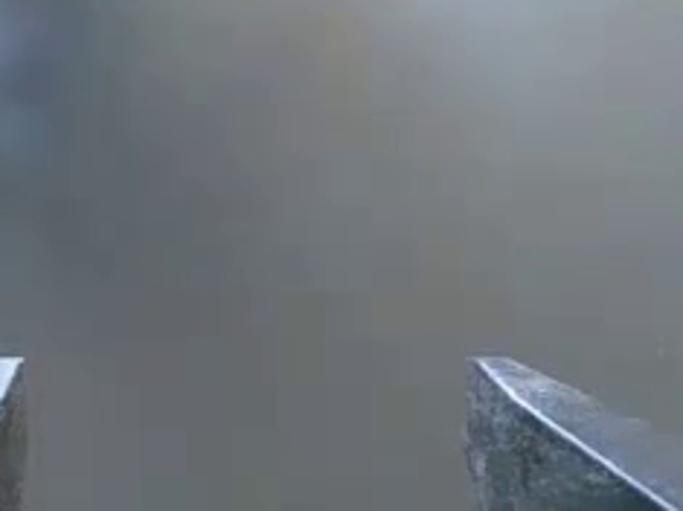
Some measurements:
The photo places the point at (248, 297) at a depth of 16 in.
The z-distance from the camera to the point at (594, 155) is 16 in.
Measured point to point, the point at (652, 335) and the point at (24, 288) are 11 in apart.
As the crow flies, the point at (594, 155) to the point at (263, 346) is 6 in.
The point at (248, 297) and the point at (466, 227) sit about 4 in from each other.
